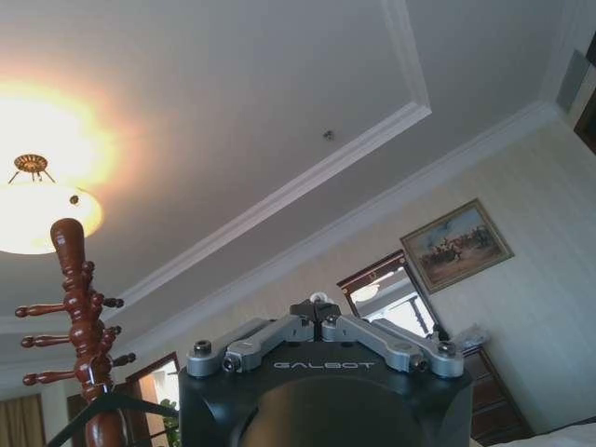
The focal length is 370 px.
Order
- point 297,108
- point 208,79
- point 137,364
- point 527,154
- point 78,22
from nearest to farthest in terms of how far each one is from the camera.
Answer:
point 78,22 → point 208,79 → point 297,108 → point 527,154 → point 137,364

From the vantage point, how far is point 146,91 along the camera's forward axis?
5.920 feet

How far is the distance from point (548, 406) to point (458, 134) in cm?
236.8

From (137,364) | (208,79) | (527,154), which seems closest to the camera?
(208,79)

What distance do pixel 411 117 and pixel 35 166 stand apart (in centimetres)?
249.8

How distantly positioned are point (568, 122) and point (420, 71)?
184.2 centimetres

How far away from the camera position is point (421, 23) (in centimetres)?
196.4

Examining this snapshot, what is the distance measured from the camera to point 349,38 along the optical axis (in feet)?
6.59

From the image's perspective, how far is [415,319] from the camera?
3.42 metres

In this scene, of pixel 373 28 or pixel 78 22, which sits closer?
pixel 78 22

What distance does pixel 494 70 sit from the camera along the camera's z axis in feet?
8.60

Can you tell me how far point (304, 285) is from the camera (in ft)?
13.28

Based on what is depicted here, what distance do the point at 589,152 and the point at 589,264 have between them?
3.153ft

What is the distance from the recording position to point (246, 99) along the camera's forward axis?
2.10m

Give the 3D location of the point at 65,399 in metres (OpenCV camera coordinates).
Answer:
(-2.756, 2.091, 4.376)

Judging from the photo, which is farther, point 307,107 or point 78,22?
point 307,107

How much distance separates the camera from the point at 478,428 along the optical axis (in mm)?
2664

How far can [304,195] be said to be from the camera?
3159 mm

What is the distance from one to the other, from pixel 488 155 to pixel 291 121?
7.005 feet

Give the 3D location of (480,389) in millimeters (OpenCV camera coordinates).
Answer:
(1404, 1229, 2719)

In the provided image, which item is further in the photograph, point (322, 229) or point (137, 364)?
point (137, 364)

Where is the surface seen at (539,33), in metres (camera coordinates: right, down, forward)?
(1.669, -1.313, 2.448)

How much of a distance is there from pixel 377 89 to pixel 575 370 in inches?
105.06
